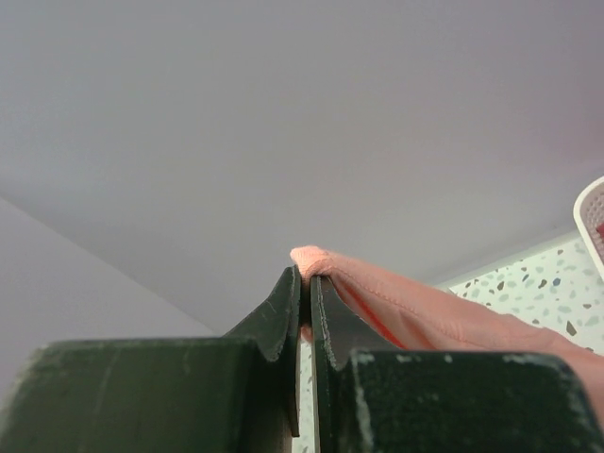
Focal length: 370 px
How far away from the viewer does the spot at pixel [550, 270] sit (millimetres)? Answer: 669 mm from the camera.
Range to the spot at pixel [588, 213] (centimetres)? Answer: Roughly 61 cm from the viewpoint.
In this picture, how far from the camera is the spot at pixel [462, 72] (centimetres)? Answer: Looks like 54 cm.
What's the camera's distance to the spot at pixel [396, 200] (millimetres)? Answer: About 705 mm.
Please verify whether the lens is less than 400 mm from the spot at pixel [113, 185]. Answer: no
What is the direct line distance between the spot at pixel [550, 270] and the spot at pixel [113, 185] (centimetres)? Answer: 88 cm
